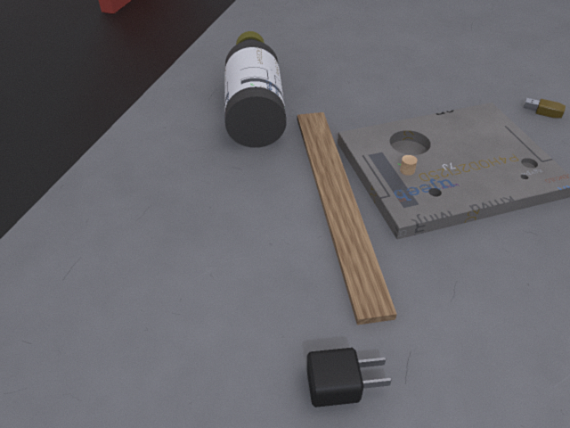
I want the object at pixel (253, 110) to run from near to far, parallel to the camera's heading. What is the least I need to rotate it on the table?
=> ~4 degrees
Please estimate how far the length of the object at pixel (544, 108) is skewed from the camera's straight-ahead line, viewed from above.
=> ~63 degrees
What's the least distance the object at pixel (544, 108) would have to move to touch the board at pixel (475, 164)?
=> ~0.034 m
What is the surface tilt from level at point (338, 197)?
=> ~0 degrees
